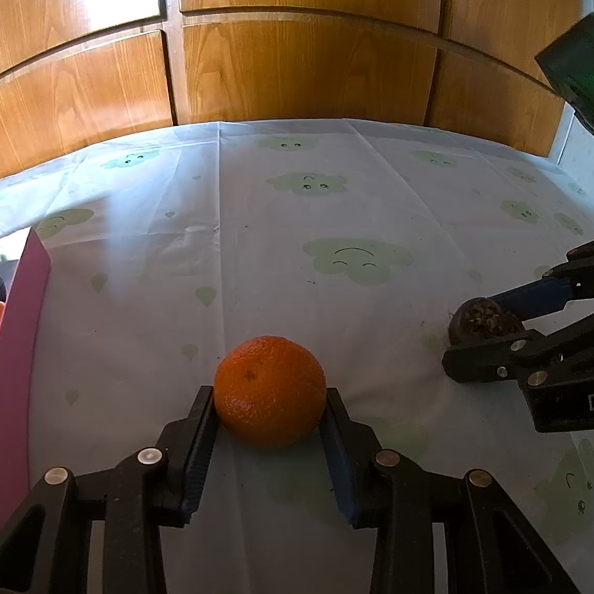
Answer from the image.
Prompt: So how far away from us is the pink box in this picture? Reply in plain English.
Response: 10.4 centimetres.

Prompt: open gripper how much for the orange? Reply in plain English.
Response: About 3.7 centimetres.

Prompt: Can you tell me whether the orange or the tablecloth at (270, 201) is closer to the camera? Reply in plain English.
Response: I'd say the orange.

